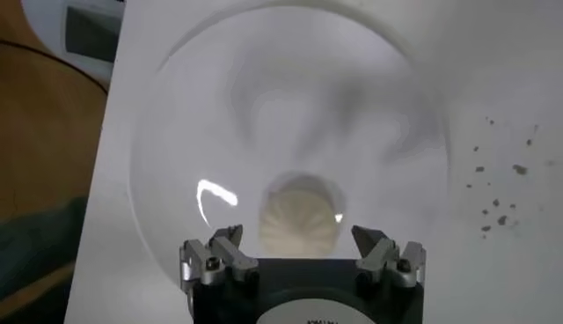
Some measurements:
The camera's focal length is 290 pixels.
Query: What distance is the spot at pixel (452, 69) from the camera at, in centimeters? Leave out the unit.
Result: 29.5
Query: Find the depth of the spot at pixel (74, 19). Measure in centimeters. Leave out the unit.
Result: 80.4
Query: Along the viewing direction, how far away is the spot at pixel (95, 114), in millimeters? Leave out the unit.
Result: 1074
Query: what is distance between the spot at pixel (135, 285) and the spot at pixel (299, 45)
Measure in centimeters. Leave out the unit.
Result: 31.8
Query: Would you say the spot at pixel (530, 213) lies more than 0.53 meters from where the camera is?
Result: No.
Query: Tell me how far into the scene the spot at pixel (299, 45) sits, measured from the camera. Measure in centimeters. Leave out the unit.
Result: 28.2
